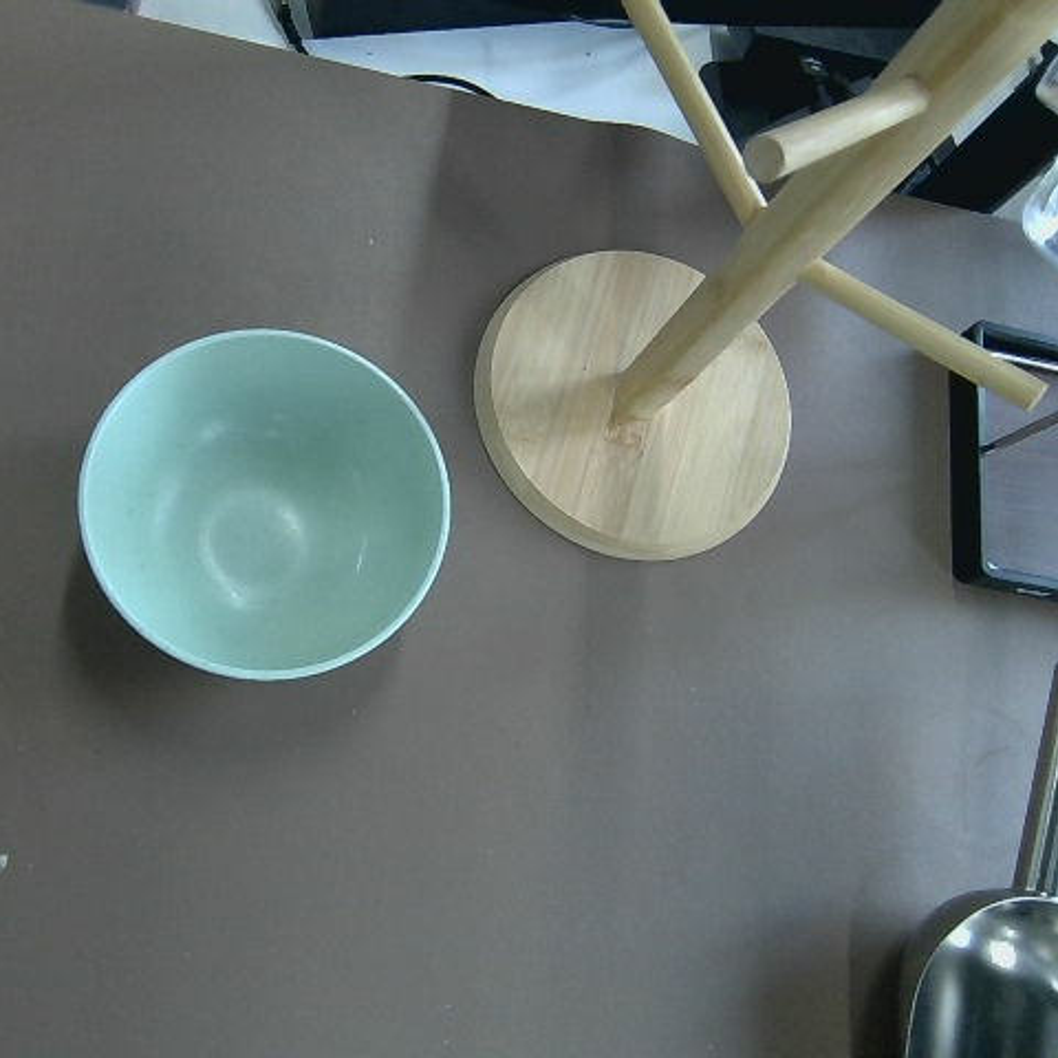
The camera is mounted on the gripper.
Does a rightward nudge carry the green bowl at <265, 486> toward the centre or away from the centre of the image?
toward the centre
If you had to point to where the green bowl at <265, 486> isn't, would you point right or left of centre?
right
